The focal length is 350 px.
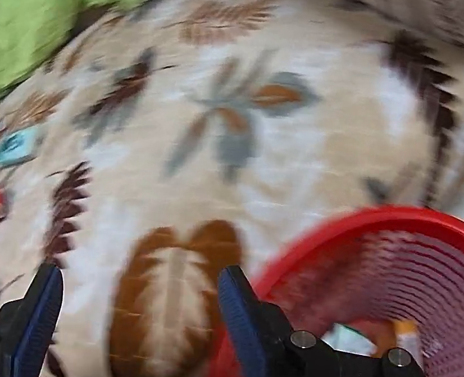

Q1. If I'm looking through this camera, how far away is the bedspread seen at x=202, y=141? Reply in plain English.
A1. 31.4 cm, roughly.

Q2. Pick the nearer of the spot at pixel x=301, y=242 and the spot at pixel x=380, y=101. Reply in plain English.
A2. The spot at pixel x=301, y=242 is the nearer one.

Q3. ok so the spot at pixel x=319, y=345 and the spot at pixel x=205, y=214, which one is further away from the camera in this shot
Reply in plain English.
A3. That's the spot at pixel x=205, y=214.

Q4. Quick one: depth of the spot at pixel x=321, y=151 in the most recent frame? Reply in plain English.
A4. The spot at pixel x=321, y=151 in the most recent frame sits about 27.1 cm away.

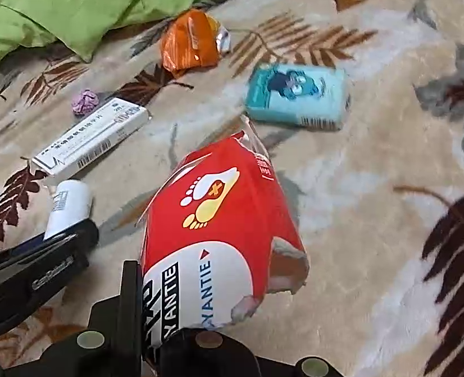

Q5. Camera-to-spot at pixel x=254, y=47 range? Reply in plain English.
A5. The camera is 34.8 cm from the spot at pixel x=254, y=47.

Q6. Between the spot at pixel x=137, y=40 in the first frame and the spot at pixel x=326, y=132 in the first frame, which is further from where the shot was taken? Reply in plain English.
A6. The spot at pixel x=137, y=40 in the first frame is the farther one.

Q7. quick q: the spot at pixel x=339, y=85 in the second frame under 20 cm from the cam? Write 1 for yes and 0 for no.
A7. 0

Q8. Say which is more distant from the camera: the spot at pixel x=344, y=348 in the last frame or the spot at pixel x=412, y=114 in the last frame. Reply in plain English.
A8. The spot at pixel x=412, y=114 in the last frame.

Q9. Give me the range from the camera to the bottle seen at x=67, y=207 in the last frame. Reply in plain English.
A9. The camera is 22.7 cm from the bottle seen at x=67, y=207 in the last frame.

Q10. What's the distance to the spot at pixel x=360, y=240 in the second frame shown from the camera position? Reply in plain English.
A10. Roughly 18.4 cm.

